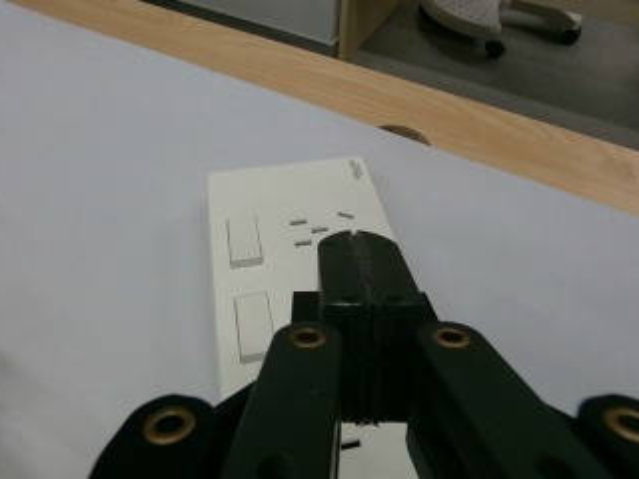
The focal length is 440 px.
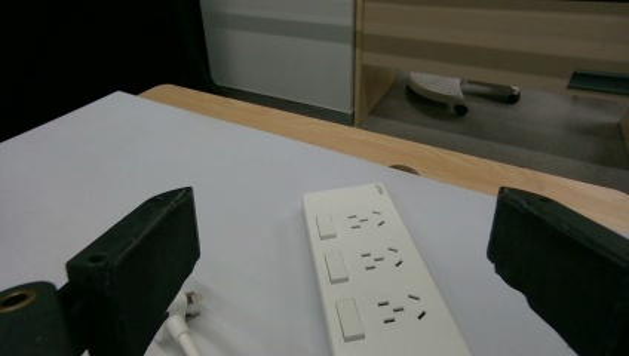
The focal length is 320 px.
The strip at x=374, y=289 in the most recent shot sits 238 mm from the camera.
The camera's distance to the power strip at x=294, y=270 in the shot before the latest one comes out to 189 mm.
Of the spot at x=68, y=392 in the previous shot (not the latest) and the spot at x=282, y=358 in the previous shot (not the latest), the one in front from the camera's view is the spot at x=282, y=358 in the previous shot (not the latest).
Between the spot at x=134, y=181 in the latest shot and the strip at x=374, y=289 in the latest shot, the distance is 318 mm.
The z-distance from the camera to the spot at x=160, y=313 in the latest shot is 73 mm.
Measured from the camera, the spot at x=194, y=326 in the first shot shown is 198 mm away.
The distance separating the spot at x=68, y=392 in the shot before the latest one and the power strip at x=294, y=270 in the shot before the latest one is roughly 106 mm.
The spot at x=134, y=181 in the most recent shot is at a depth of 395 mm.
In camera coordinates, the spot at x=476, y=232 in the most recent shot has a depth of 305 mm.
